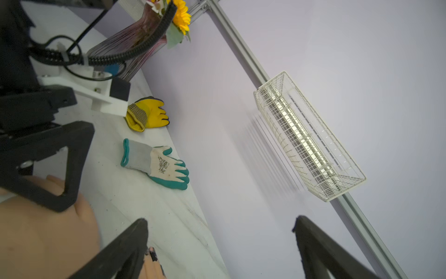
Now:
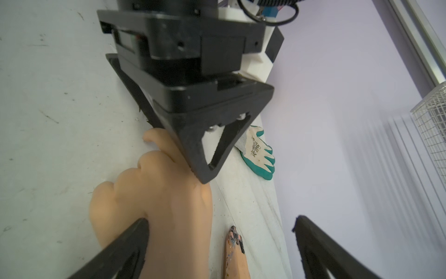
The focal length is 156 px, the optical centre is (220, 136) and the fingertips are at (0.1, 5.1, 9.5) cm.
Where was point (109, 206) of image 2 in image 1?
out of view
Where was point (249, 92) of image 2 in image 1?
[55, 134]
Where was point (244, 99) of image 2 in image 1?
[52, 139]
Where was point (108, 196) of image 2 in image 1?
out of view
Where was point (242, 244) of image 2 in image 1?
[156, 254]
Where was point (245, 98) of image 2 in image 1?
[52, 138]
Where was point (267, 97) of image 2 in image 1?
[87, 132]
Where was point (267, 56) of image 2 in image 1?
[115, 98]
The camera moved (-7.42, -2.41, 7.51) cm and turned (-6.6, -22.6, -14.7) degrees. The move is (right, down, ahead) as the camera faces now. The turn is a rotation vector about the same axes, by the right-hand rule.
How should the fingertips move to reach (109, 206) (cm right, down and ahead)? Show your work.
Match in image 1: out of view, so can't triangulate
Estimated depth ≈ 11.4 cm
Right of the camera ≈ -8.1 cm
Down from the camera ≈ 4.8 cm
Offset = (right, down, depth) - fingertips = (-8.1, 4.8, 11.4) - (0.1, 5.1, 9.5) = (-8.2, -0.3, 1.9) cm
Between the fingers? no
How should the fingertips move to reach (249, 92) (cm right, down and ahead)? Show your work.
Match in image 1: (55, 134)
Lens distortion: small
Without the rotation = (55, 134) rotated by (6.6, 22.6, 14.7) degrees = (154, 93)
Disparity in x = 154 - 249 = -95 px
Pixels from centre = 154 - 220 = -66 px
Depth = (focal length · move right - pixels from centre · move ahead) / disparity = (156 · (-7.42) - (-66) · 7.51) / (-95) = (-1157.52 - (-495.66)) / (-95) = -661.86 / (-95) = 7.0 cm
Right of the camera ≈ 1.3 cm
Down from the camera ≈ -1.8 cm
Offset = (right, down, depth) - fingertips = (1.3, -1.8, 7.0) - (0.1, 5.1, 9.5) = (1.2, -6.9, -2.5) cm
Between the fingers? no
